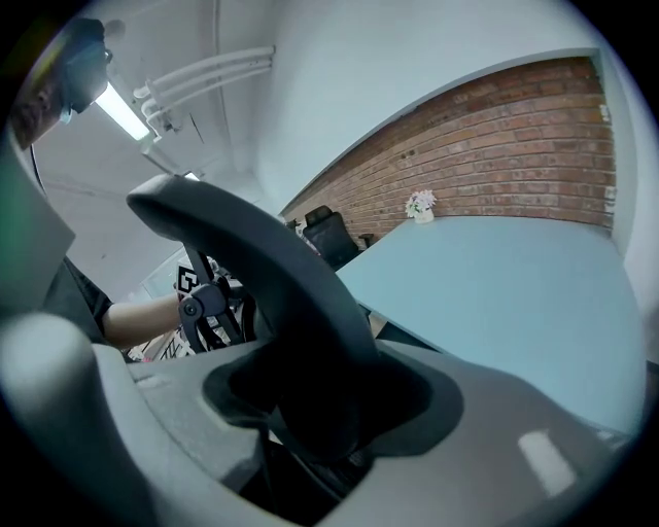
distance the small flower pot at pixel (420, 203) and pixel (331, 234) About 119.7 cm, straight-line.
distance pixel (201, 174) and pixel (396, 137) About 385.7 cm, straight-line.
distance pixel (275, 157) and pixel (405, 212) About 226.4 cm, straight-line.
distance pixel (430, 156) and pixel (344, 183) About 94.3 cm, straight-line.
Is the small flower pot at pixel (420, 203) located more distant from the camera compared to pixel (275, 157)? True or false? false
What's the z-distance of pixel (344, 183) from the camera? Pixel (344, 183) sits about 151.6 cm away.
